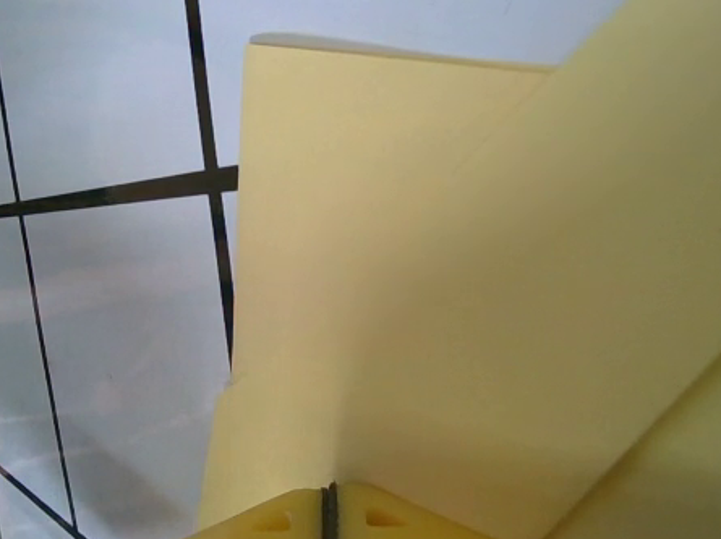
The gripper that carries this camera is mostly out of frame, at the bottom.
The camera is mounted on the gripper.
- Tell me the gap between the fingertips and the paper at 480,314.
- 4.1 cm.
